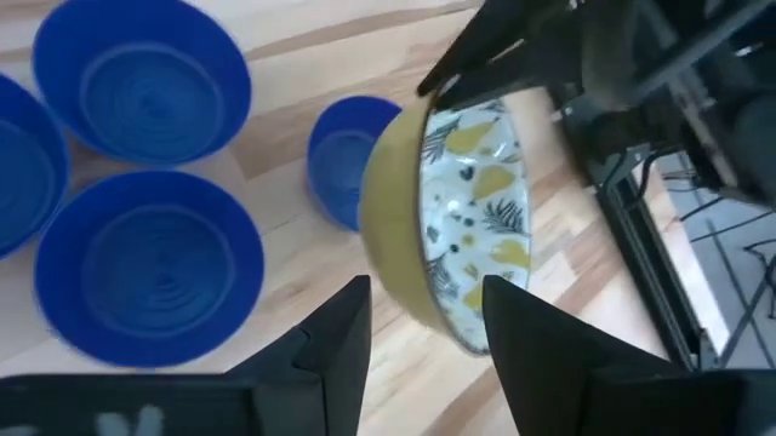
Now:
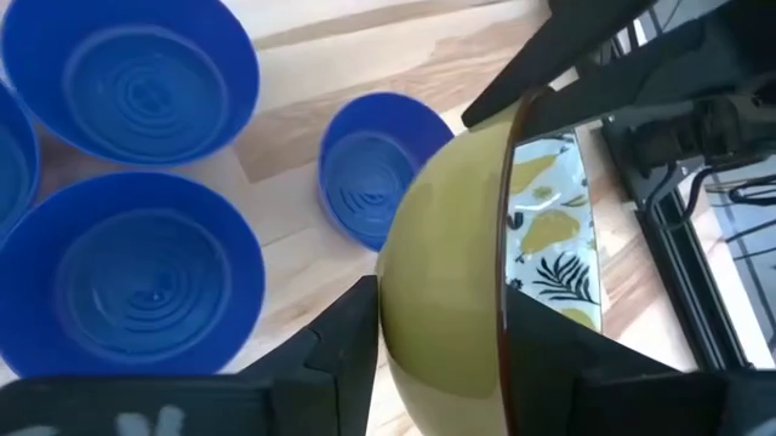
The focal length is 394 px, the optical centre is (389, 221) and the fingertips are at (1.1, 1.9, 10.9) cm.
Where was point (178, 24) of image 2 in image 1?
[177, 42]
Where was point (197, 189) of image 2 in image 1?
[201, 184]
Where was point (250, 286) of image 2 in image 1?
[251, 270]
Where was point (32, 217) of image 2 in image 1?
[63, 213]
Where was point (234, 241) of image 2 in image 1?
[235, 230]
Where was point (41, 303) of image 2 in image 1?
[73, 287]
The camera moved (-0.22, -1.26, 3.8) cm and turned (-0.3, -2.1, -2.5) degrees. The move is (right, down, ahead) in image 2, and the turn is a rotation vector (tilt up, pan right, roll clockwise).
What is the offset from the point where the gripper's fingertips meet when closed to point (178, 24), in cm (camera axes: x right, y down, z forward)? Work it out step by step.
Match in image 1: (177, 42)
Lens distortion: small
Without the rotation = (177, 42) rotated by (0.3, 2.1, 2.5) degrees = (203, 34)
Disparity in x = 203 − 178 = 25 px
Pixels from centre = 203 − 389 = -186 px
Depth = (focal length × move right − pixels from centre × move ahead) ÷ disparity = (394 × (-0.22) − (-186) × 3.8) ÷ 25 = (-86.68 − (-706.8)) ÷ 25 = 620.12 ÷ 25 = 24.8 cm
Right of the camera ≈ -13.4 cm
Down from the camera ≈ -12.5 cm
Offset = (right, down, depth) − fingertips = (-13.4, -12.5, 24.8) − (1.1, 1.9, 10.9) = (-14.5, -14.4, 13.9) cm
Is that point where the fingertips would close? no
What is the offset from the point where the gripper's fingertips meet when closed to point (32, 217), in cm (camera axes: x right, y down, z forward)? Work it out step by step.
Match in image 1: (63, 213)
Lens distortion: small
Without the rotation = (63, 213) rotated by (0.3, 2.1, 2.5) degrees = (87, 198)
Disparity in x = 87 − 32 = 55 px
Pixels from centre = 87 − 389 = -302 px
Depth = (focal length × move right − pixels from centre × move ahead) ÷ disparity = (394 × (-0.22) − (-302) × 3.8) ÷ 55 = (-86.68 − (-1147.6)) ÷ 55 = 1060.92 ÷ 55 = 19.3 cm
Right of the camera ≈ -17.7 cm
Down from the camera ≈ -0.2 cm
Offset = (right, down, depth) − fingertips = (-17.7, -0.2, 19.3) − (1.1, 1.9, 10.9) = (-18.8, -2.1, 8.4) cm
Is that point where the fingertips would close? no
